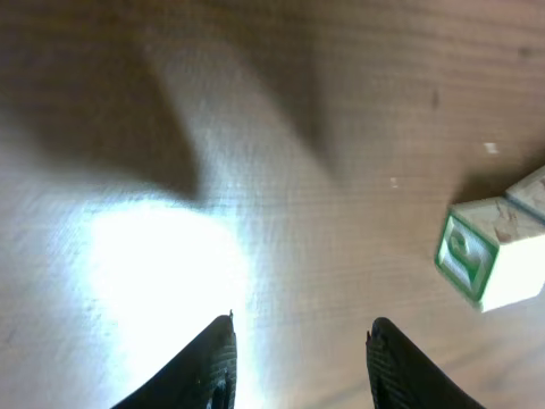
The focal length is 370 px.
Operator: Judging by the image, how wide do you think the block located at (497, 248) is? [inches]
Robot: 1.8 inches
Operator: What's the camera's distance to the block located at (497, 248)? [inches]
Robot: 5.1 inches
